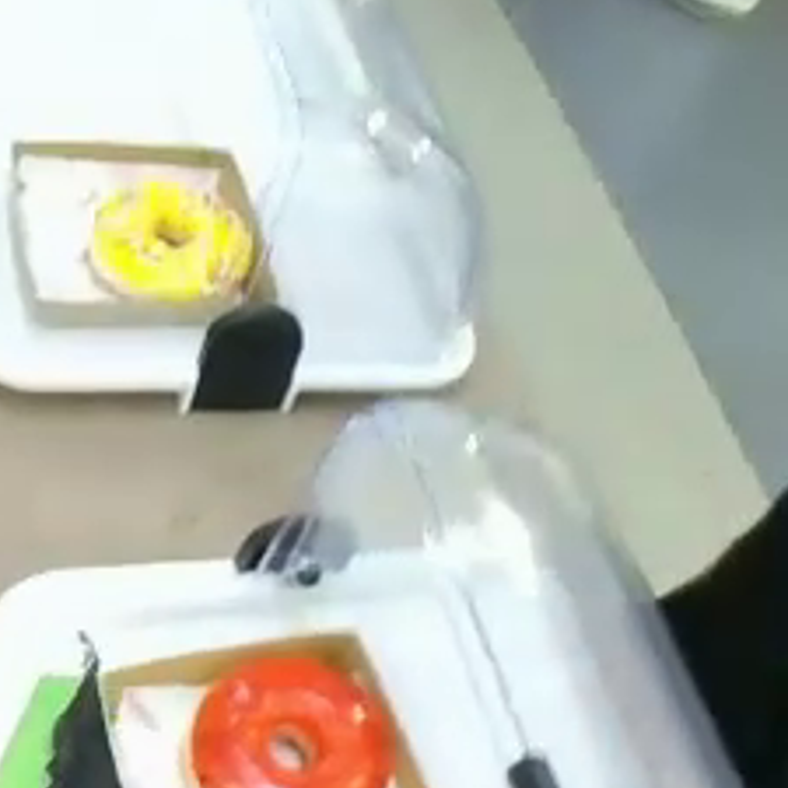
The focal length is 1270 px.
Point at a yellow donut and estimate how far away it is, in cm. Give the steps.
Pixel: (169, 243)
Edge pixels: (92, 239), (250, 239)
Size in pixels = 250 - 92 = 158 px
Actual size ≈ 9.3 cm
Depth = focal length × actual size / size in pixels = 1270 × 9.3 / 158 = 74.8 cm
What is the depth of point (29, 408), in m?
0.647
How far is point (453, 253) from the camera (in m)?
0.692
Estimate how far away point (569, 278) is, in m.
2.336
